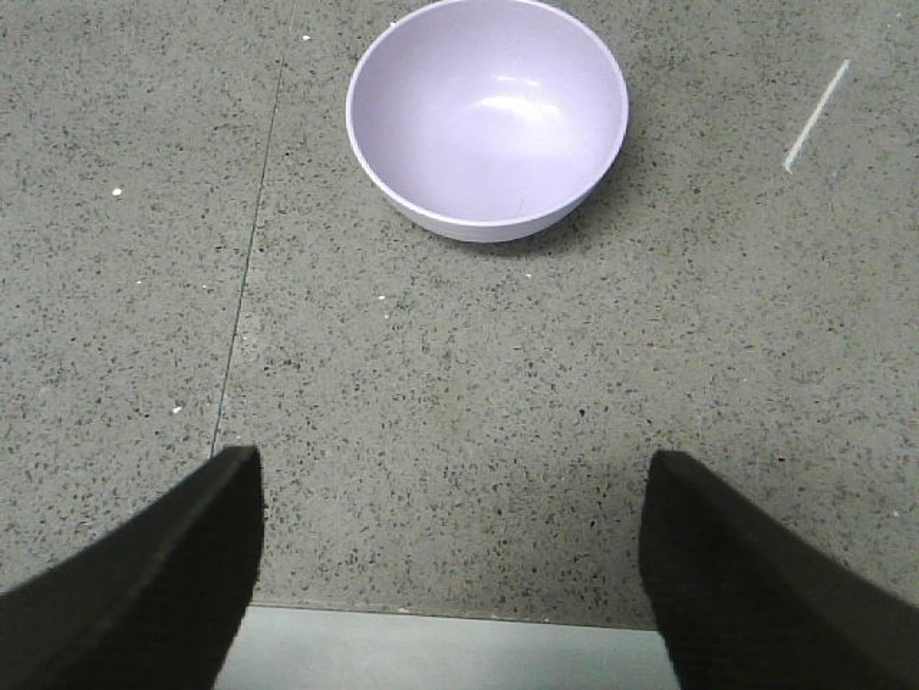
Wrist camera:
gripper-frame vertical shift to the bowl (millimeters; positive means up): 40
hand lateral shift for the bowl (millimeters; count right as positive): 16
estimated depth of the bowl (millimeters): 390
